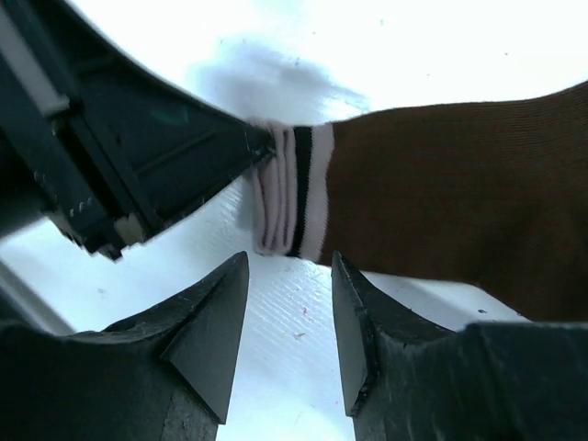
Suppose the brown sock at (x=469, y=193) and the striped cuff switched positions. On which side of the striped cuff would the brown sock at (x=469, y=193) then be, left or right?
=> left
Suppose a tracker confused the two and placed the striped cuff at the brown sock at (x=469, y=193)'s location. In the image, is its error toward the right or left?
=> right
